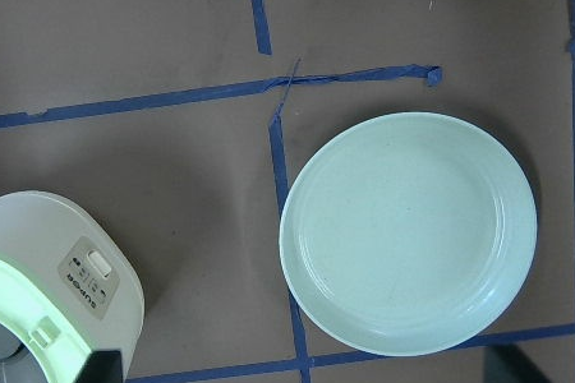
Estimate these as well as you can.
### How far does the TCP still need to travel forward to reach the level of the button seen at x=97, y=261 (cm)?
I'd say 22.9 cm.

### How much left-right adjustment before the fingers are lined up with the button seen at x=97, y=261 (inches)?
Maybe 4.6 in left.

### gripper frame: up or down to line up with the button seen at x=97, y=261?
It's down.

